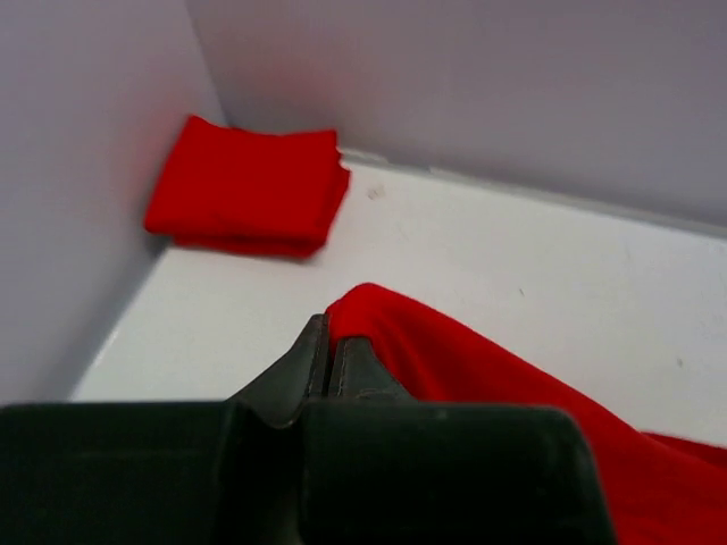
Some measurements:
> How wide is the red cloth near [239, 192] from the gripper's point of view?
roughly 267 mm
